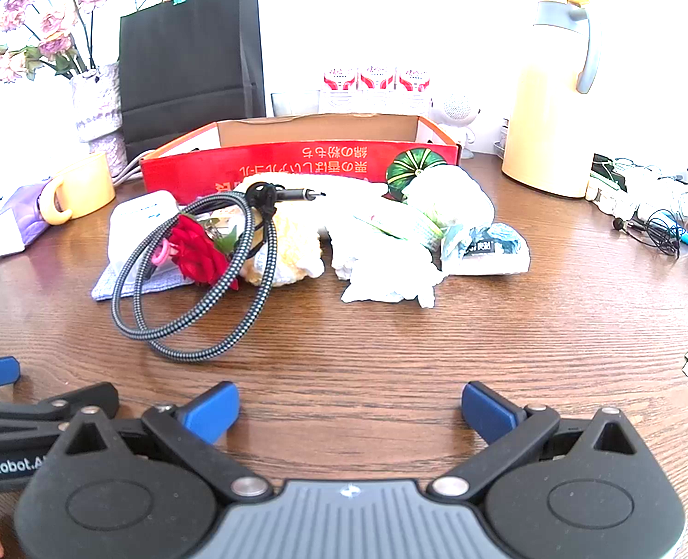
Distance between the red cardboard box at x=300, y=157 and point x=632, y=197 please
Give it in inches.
20.5 in

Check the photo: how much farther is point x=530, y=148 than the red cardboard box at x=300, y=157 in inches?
4.1 in

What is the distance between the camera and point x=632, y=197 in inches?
15.8 in

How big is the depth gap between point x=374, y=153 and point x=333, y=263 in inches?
2.8 in

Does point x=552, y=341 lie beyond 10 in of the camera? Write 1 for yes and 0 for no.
0

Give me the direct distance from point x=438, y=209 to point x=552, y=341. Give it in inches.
5.1 in

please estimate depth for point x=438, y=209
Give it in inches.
10.1 in

